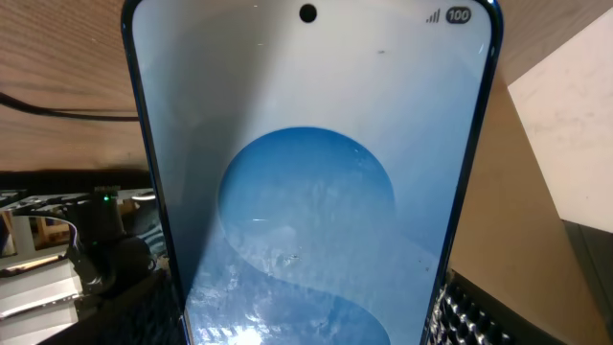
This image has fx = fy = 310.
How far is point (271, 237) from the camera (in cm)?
7.8
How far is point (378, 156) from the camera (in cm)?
6.9
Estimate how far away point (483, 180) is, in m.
0.80
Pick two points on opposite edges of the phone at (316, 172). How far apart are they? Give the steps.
Physical size ≈ 7.3 cm
Edges: (151, 172), (468, 172)
Apparent size = 468 − 151 = 317 px
